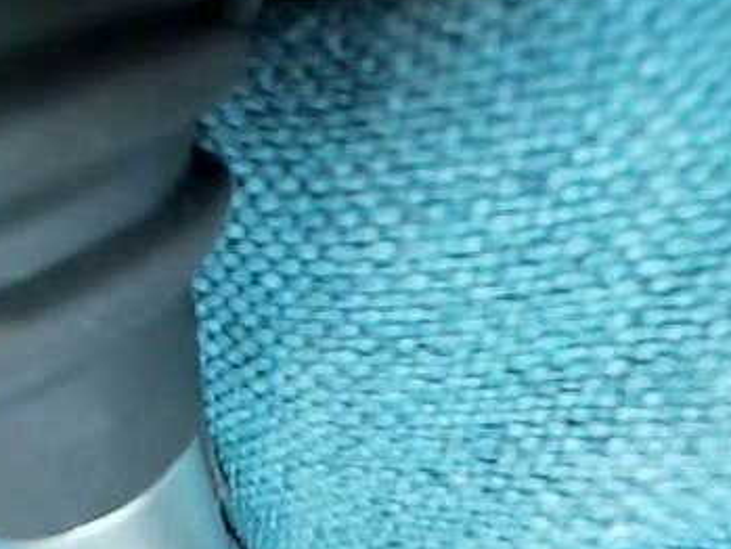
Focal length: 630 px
<question>Say how far pixel (447, 91) is from pixel (298, 93). Give it in mm. Reply in plain English.</question>
<answer>The segment joining pixel (447, 91) and pixel (298, 93) has a length of 19 millimeters.</answer>
<question>depth of pixel (298, 93)
Give it in mm. Reply in plain English.</question>
<answer>Seen from the camera, pixel (298, 93) lies at a depth of 86 millimeters.</answer>
<question>Give me the range from the camera to pixel (363, 248). Give it in mm. Reply in plain English.</question>
<answer>The camera is separated from pixel (363, 248) by 85 millimeters.</answer>
<question>Is it pixel (246, 394) or pixel (36, 468) that's farther from the camera? Reply in plain English.</question>
<answer>For pixel (246, 394) versus pixel (36, 468), the deeper object is pixel (246, 394).</answer>
<question>How far off is pixel (346, 397) from whoever took this picture? Give it in mm. Reply in plain English.</question>
<answer>Pixel (346, 397) lies at roughly 85 millimeters from the camera.</answer>
<question>distance camera pixel (447, 91)
Give it in mm. Reply in plain English.</question>
<answer>From where the picture was taken, pixel (447, 91) is about 82 millimeters away.</answer>
<question>From the camera, how far is pixel (170, 342)? Give it in mm. Reply in plain English.</question>
<answer>Pixel (170, 342) appears at a camera distance of 65 millimeters.</answer>
<question>Can you estimate how far pixel (36, 468) is from pixel (246, 394)? Give it in mm. Reply in plain English.</question>
<answer>Between pixel (246, 394) and pixel (36, 468), the distance is 30 millimeters.</answer>
